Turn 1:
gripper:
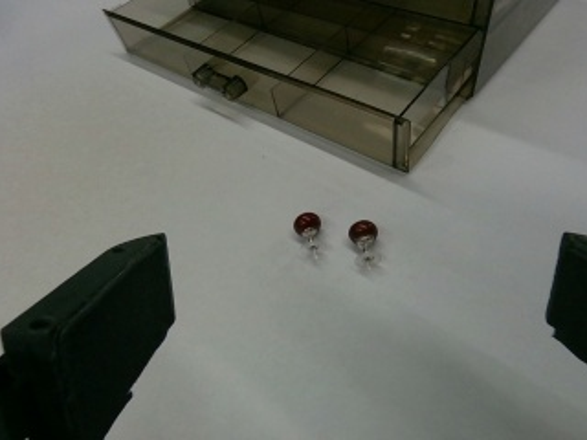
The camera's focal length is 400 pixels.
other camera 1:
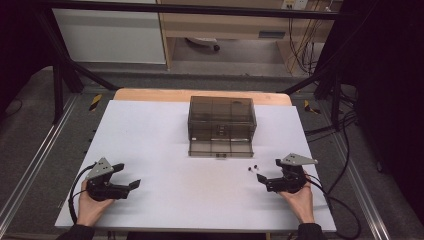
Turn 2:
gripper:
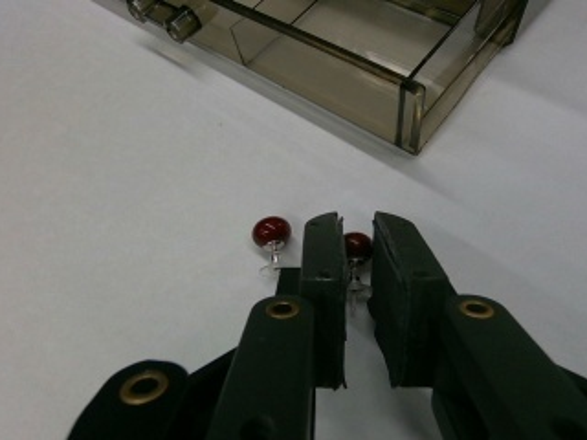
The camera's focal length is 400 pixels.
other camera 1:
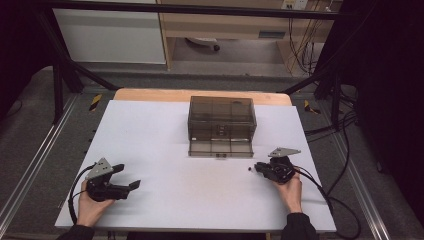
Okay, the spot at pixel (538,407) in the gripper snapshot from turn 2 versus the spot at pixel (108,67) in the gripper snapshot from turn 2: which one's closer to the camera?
spot at pixel (538,407) in the gripper snapshot from turn 2

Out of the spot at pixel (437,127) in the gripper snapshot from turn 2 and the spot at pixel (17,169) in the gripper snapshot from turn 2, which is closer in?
spot at pixel (437,127) in the gripper snapshot from turn 2

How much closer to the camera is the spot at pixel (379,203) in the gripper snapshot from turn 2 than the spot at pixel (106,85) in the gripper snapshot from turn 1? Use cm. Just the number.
14.7

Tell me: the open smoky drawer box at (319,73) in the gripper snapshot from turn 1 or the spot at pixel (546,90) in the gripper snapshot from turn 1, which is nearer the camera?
spot at pixel (546,90) in the gripper snapshot from turn 1

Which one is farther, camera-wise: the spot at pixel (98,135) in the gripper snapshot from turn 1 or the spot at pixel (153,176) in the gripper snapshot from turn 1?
spot at pixel (98,135) in the gripper snapshot from turn 1

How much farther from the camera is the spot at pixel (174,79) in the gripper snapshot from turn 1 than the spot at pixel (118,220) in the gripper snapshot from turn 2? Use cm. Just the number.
12.5

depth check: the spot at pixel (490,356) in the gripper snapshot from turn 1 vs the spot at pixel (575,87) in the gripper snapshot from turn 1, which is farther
spot at pixel (575,87) in the gripper snapshot from turn 1

